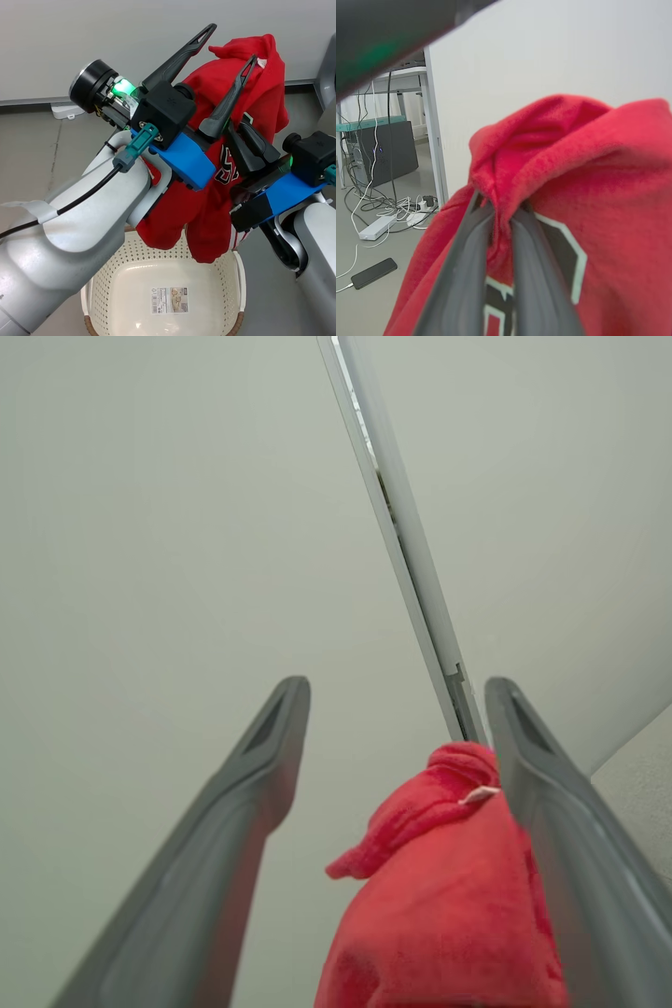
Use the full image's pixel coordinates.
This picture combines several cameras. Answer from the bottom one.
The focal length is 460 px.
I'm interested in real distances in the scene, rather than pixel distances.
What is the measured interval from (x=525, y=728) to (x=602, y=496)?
1093mm

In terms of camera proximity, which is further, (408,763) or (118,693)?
(408,763)

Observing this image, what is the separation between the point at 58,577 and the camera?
54.4cm

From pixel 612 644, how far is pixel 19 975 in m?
1.145

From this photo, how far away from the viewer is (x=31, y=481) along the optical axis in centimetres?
52.6

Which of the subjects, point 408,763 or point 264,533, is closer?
point 264,533

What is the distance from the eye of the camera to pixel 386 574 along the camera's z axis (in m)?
0.718

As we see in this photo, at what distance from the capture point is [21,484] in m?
0.523

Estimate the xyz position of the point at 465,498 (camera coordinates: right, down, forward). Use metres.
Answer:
(0.228, -0.306, 0.770)

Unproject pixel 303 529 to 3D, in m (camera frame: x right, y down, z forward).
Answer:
(-0.044, -0.202, 0.656)

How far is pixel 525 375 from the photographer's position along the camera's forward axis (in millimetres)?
807

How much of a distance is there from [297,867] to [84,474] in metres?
0.565

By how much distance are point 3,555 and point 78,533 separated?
74 millimetres

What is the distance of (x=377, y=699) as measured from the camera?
2.370 ft

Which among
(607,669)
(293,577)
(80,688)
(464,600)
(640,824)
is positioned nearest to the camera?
(640,824)

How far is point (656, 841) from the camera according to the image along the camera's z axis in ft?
1.472

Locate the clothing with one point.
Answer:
[449, 877]

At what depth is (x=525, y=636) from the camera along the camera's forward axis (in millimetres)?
852
